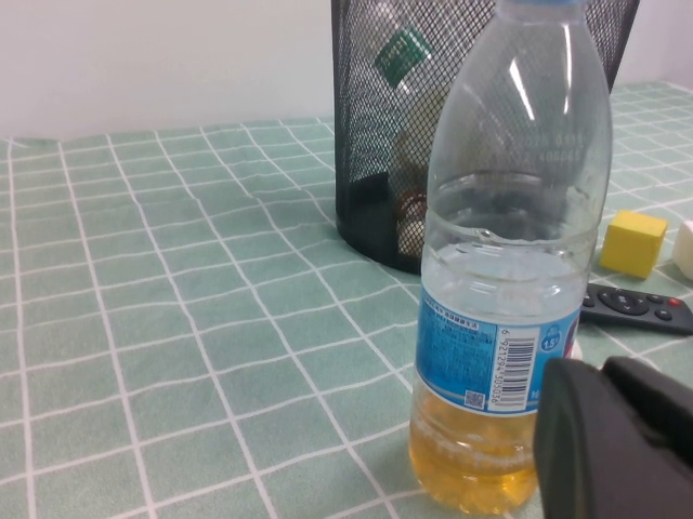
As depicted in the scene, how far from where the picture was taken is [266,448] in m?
0.313

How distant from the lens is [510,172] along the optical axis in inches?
8.28

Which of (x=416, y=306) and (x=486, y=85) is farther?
(x=416, y=306)

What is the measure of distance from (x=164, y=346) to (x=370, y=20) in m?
0.242

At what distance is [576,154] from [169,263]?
32.2 centimetres

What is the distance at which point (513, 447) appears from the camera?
25.5cm

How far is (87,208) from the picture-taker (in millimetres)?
533

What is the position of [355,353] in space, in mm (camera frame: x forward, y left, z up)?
(380, -8, -50)

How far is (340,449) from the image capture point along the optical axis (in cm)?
31.3

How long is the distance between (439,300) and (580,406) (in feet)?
0.474

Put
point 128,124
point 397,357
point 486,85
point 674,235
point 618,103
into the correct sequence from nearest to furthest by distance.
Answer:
point 486,85 < point 397,357 < point 674,235 < point 128,124 < point 618,103

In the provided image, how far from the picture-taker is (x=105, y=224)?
0.509 m

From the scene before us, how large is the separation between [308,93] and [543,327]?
24.10 inches

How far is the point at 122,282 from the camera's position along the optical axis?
17.17 inches

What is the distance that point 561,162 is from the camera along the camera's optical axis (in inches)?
8.12

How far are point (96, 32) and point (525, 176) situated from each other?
56.7cm

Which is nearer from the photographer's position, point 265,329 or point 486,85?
point 486,85

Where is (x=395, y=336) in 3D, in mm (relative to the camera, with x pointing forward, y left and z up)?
(395, -32, -42)

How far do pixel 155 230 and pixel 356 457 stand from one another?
0.273 m

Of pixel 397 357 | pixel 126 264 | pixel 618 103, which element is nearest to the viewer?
pixel 397 357

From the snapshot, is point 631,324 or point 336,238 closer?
point 631,324

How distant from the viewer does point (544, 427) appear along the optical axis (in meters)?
0.114

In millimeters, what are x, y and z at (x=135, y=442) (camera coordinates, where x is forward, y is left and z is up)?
(313, 98, -83)
